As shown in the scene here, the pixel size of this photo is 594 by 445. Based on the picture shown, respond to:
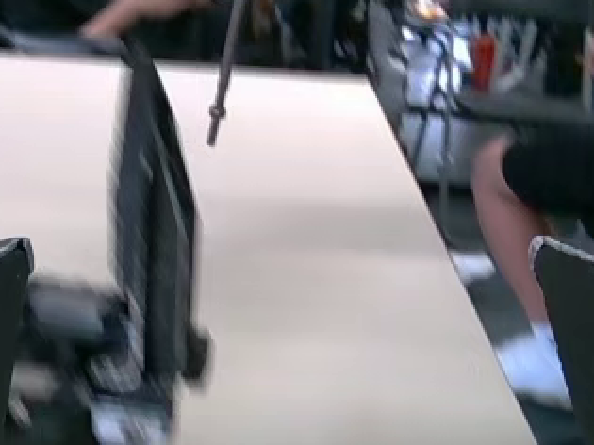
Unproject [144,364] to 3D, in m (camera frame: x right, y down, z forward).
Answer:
(-0.035, 0.032, 0.167)

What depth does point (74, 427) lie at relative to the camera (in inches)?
6.49

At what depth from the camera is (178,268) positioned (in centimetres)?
15.8

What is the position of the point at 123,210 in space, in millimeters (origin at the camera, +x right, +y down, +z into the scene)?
(-36, -3, 151)

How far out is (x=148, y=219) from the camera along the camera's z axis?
150 millimetres

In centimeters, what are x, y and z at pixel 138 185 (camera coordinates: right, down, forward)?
(-3.2, -0.8, 14.8)

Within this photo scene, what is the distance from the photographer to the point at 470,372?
0.303 m

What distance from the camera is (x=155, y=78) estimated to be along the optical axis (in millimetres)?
147

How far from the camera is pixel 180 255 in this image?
0.515 feet

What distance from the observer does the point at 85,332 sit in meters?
0.165

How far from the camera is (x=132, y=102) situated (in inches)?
5.77

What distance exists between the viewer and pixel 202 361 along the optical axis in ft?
0.601
